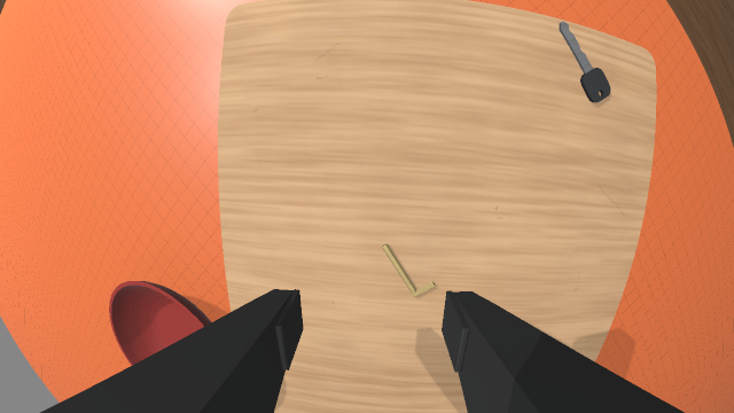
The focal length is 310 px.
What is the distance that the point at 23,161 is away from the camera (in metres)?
0.199

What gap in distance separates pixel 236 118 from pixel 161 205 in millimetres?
87

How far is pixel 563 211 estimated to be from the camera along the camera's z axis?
0.157 metres

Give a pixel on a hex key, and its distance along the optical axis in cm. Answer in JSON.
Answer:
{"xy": [404, 273], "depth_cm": 17.1}

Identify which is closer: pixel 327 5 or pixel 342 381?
pixel 327 5

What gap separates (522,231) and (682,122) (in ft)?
0.509

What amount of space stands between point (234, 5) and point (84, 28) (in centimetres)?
16.9

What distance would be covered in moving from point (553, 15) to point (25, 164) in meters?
0.501

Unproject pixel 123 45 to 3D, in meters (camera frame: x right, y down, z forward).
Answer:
(-0.181, -0.120, 0.161)

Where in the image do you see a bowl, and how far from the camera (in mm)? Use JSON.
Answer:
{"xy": [150, 318], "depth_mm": 202}

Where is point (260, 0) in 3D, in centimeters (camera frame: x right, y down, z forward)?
(-6.2, -12.1, 14.9)

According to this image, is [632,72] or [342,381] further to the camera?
[342,381]

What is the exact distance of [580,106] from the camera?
0.143m

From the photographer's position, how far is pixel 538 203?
0.518 feet

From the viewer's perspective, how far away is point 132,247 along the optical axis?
0.645 ft

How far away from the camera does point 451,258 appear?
17.0 cm

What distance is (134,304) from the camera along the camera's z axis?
0.190m

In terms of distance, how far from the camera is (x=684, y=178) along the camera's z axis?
0.142 m
